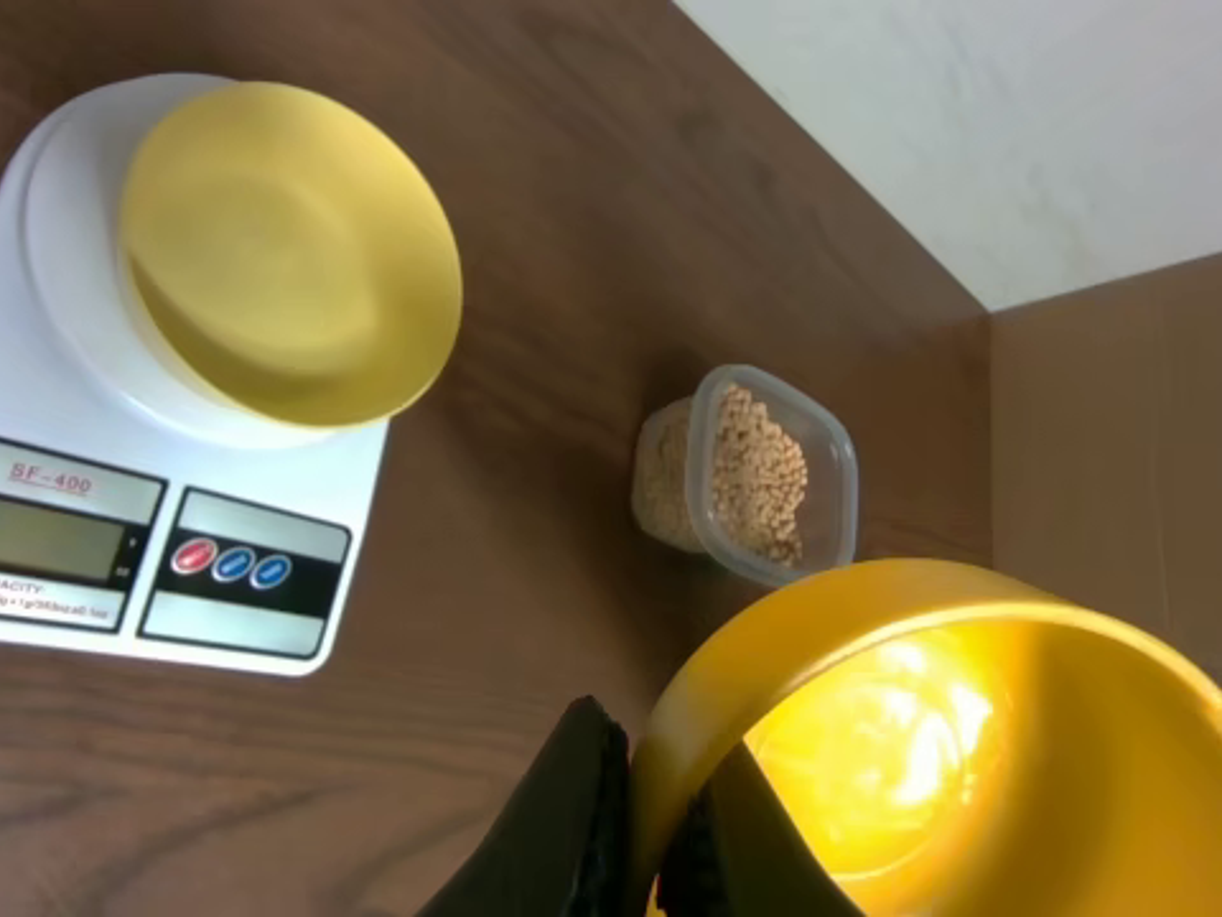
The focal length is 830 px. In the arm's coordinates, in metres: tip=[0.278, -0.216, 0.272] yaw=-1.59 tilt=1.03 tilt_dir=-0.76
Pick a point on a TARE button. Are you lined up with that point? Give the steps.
TARE button: pixel (271, 571)
Where the gripper would land if lowered vertically: (27, 677)
Error right in the image ≈ 0.069 m
Error up in the image ≈ 0.039 m
Image right, in the arm's axes = (cos(yaw), sin(yaw)) = (cos(-1.59), sin(-1.59)) = (-0.019, -1.000)
Image up, in the arm's axes = (-sin(yaw), cos(yaw)) = (1.000, -0.019)
Move = error right × image right + error up × image up = 0.069 × (-0.019, -1.000) + 0.039 × (1.000, -0.019) = (0.038, -0.070) m
Goal = tip + move = (0.278, -0.216) + (0.038, -0.070) = (0.316, -0.286) m
Distance to move = √(0.038² + (-0.070)²) = 0.080 m
Lined up (within 0.02 m)? 0.080 ≥ 0.02, so no
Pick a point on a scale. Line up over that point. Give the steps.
Scale: pixel (105, 518)
Where the gripper would land if lowered vertically: (27, 677)
Error right in the image ≈ 0.010 m
Error up in the image ≈ 0.053 m
Image right, in the arm's axes = (cos(yaw), sin(yaw)) = (cos(-1.59), sin(-1.59)) = (-0.019, -1.000)
Image up, in the arm's axes = (-sin(yaw), cos(yaw)) = (1.000, -0.019)
Move = error right × image right + error up × image up = 0.010 × (-0.019, -1.000) + 0.053 × (1.000, -0.019) = (0.053, -0.011) m
Goal = tip + move = (0.278, -0.216) + (0.053, -0.011) = (0.331, -0.227) m
Distance to move = √(0.053² + (-0.011)²) = 0.054 m
Lined up to begin with (within 0.02 m)? 0.054 ≥ 0.02, so no
